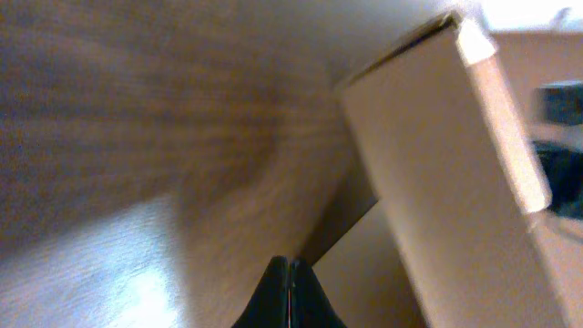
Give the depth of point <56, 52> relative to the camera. It's about 6.5 cm away.
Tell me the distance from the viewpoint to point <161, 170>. I'd estimate 9.2 cm.
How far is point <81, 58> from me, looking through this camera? 6.8 cm.
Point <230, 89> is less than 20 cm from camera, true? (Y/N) Y
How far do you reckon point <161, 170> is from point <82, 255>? Looks like 3.0 cm.
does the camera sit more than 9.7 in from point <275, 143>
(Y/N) N
